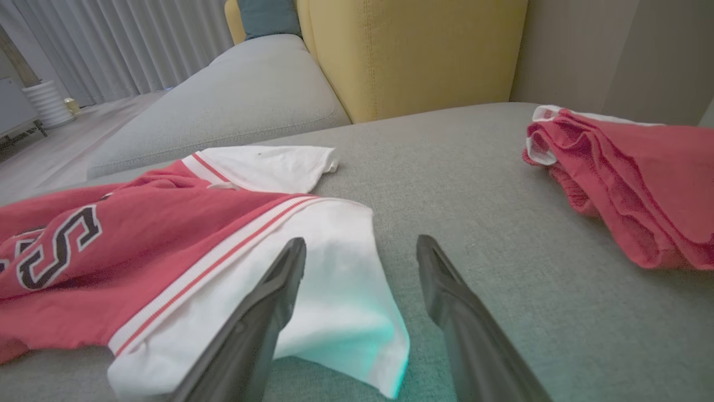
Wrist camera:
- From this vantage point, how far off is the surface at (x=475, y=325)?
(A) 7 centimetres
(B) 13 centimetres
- (A)
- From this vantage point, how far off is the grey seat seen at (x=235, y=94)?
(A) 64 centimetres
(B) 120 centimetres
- (A)
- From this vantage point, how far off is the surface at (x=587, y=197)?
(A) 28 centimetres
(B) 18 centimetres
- (B)
